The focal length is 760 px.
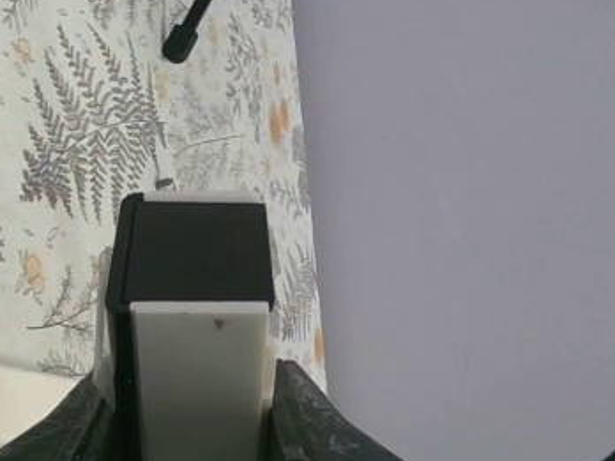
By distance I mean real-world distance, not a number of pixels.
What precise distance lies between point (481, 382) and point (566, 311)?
110 mm

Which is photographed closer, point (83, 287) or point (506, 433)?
point (83, 287)

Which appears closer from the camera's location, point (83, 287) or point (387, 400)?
point (83, 287)

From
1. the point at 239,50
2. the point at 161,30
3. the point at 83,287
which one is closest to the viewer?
the point at 83,287

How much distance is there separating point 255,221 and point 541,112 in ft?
2.331

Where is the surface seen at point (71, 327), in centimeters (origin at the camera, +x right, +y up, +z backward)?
(-10.4, -4.2, -32.2)

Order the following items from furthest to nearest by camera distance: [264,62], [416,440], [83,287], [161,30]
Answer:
[416,440], [264,62], [161,30], [83,287]

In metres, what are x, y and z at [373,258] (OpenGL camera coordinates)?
(0.067, -0.031, -0.823)

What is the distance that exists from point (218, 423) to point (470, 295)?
71.7 centimetres

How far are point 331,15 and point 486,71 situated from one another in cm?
16.8

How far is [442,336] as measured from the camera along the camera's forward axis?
81.4 centimetres

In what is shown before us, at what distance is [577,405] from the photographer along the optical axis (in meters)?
0.790

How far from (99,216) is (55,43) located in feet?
0.268

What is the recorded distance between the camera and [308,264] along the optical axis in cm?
78.2

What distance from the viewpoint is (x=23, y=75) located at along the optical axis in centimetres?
30.5

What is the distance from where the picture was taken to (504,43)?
2.555 ft

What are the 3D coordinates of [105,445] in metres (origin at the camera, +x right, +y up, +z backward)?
(-0.026, -0.028, -0.095)

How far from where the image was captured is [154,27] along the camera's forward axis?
443 mm

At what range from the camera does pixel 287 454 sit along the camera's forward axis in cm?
9.5

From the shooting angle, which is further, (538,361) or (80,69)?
(538,361)

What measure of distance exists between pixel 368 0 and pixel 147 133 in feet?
1.476

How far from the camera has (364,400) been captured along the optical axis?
0.840 meters

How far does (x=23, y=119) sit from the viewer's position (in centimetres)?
30.2
